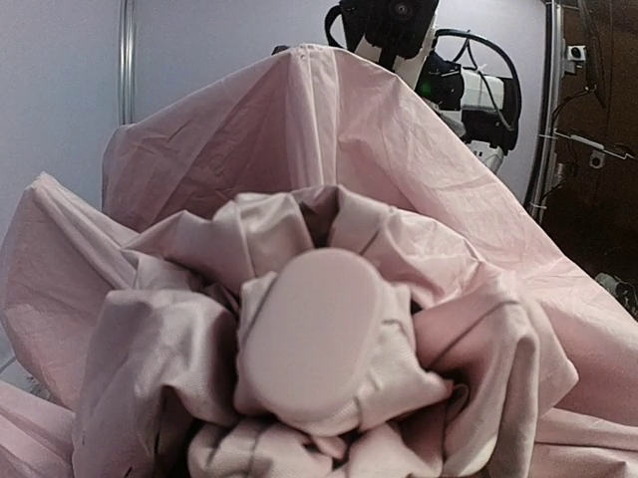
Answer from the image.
Question: Report the depth value at the point at <50, 165>. In millimetres, please.
Answer: The point at <50, 165> sits 524 mm from the camera.

Question: What's farther from the viewpoint: the point at <208, 69> or the point at <64, 121>?
Answer: From the camera's viewpoint, the farther of the point at <208, 69> and the point at <64, 121> is the point at <208, 69>.

Question: depth of the point at <557, 138>
In millimetres, please.
Answer: The picture puts the point at <557, 138> at a depth of 613 mm.

Question: How far does the point at <499, 71> sit from the point at <64, 121> (millimetres)?
Answer: The direct distance between the point at <64, 121> and the point at <499, 71> works out to 962 mm.

Question: Report the depth value at the point at <553, 178>. In millimetres, please.
Answer: Along the camera's viewing axis, the point at <553, 178> is 642 mm out.

Question: what is distance of the point at <104, 52> to the camera
In millimetres, please.
Answer: The camera sees the point at <104, 52> at a depth of 610 mm.

